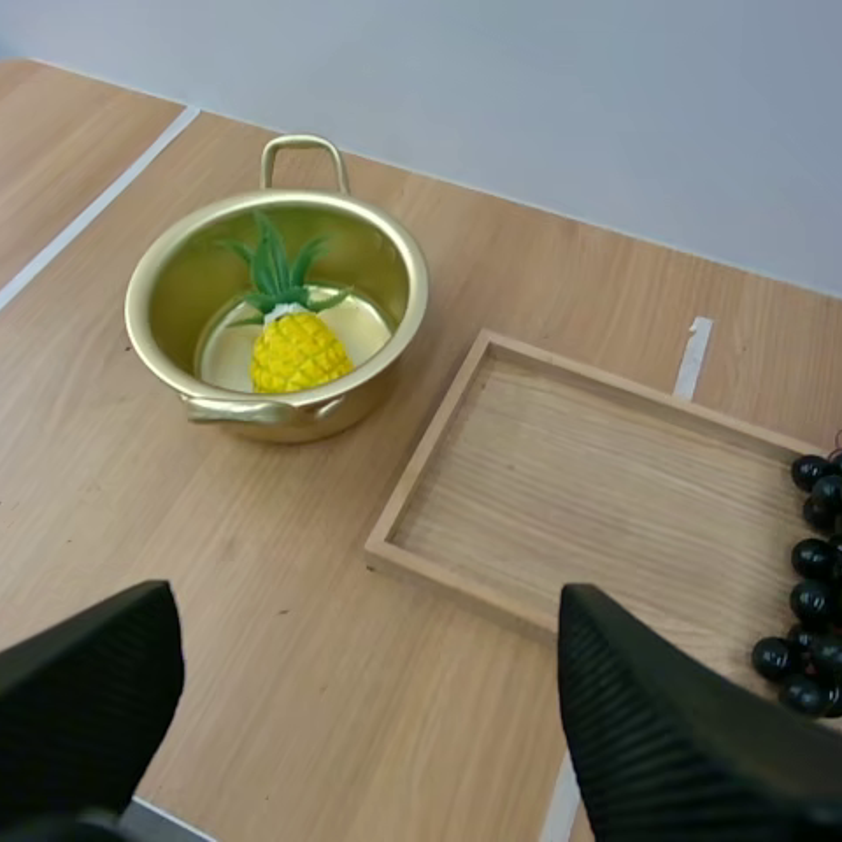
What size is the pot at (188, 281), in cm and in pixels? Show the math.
Physical span ≈ 15.8 cm
Edges: (200, 210), (370, 409)
Span in pixels = √((370 - 200)² + (409 - 210)²) = 262 px
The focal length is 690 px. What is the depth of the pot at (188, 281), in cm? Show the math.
Depth = focal length · physical span / span in pixels = 690 · 15.8 / 262 = 41.6 cm
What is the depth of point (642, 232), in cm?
50.0
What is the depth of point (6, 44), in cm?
61.2
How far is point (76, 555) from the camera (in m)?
0.367
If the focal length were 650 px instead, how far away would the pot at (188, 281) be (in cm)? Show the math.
Depth = focal length · physical span / span in pixels = 650 · 15.8 / 262 = 39.2 cm
